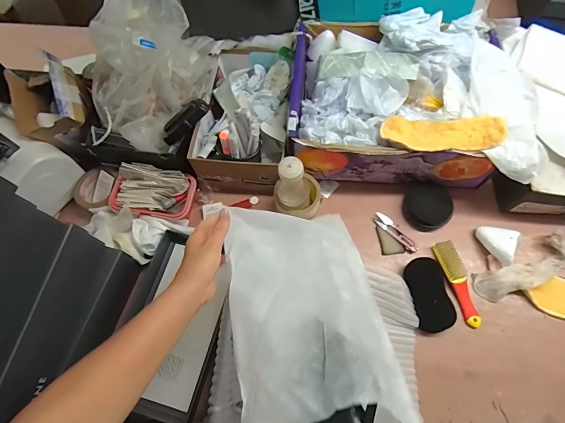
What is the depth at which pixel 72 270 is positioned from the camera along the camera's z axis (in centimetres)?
52.9

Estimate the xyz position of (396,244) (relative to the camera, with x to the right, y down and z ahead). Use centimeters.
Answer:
(22.4, 6.6, 63.3)

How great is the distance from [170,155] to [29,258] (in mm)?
285

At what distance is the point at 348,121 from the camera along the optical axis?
57.6 cm

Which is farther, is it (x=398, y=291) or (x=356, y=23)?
(x=356, y=23)

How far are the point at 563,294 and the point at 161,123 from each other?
826 mm

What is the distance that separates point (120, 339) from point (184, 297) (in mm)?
78

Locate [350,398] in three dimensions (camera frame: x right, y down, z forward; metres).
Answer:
(0.061, 0.167, 0.287)

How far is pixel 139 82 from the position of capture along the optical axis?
24.57 inches

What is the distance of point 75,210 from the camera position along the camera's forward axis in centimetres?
72.5

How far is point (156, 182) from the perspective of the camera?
0.651 meters

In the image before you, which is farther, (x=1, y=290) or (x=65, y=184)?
(x=65, y=184)

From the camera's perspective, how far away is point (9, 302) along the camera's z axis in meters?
0.408

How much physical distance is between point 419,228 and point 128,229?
1.912 ft

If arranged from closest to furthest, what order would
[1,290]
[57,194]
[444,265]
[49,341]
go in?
[1,290], [49,341], [444,265], [57,194]

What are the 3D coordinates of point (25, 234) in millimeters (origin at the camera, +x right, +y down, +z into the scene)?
(-332, 30, 420)

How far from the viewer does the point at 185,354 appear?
577 millimetres

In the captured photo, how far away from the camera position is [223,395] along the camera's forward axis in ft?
1.531

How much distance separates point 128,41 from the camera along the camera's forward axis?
1.857ft

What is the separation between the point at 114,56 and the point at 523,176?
0.739 meters

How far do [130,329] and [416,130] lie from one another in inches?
21.34

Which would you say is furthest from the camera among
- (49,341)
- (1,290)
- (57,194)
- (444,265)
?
(57,194)

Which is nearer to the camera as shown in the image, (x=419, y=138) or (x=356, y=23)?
(x=419, y=138)
